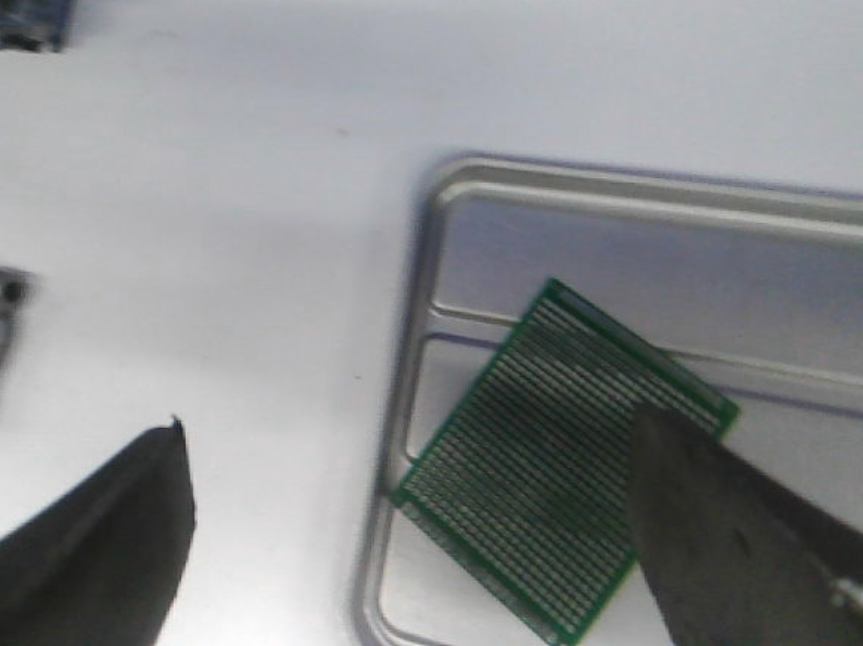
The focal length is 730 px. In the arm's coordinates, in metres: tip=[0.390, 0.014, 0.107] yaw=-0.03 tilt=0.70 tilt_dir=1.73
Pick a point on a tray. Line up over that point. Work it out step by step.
Tray: pixel (637, 193)
Where the gripper would land: (465, 494)
Error right in the image ~ 0.056 m
Error up in the image ~ 0.084 m
Image right, in the arm's axes = (cos(yaw), sin(yaw)) = (cos(-0.03), sin(-0.03)) = (1.000, -0.030)
Image up, in the arm's axes = (-sin(yaw), cos(yaw)) = (0.030, 1.000)
Move = error right * image right + error up * image up = 0.056 * (1.000, -0.030) + 0.084 * (0.030, 1.000) = (0.059, 0.082) m
Target = tip + move = (0.390, 0.014) + (0.059, 0.082) = (0.449, 0.096) m
Length of the move = sqrt(0.059**2 + 0.082**2) = 0.101 m
Lined up to begin with (within 0.02 m)? 0.101 >= 0.02, so no
